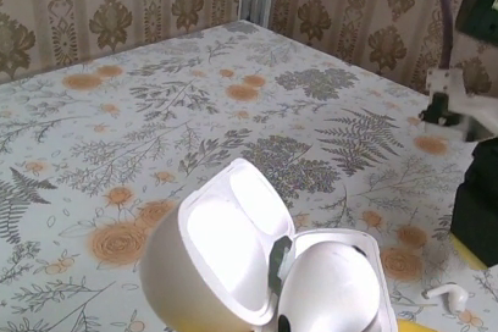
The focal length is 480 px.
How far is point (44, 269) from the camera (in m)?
0.32
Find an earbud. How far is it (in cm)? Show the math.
Location: (330, 297)
Opposite edges: (280, 297), (378, 297)
Apparent size = 378 - 280 = 98 px
Actual size ≈ 1.5 cm
Distance from the camera = focal length * actual size / apparent size = 480 * 1.5 / 98 = 7.3 cm
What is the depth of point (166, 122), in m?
0.50
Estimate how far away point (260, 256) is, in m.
0.08
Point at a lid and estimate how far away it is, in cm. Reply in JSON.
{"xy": [205, 263], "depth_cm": 6.1}
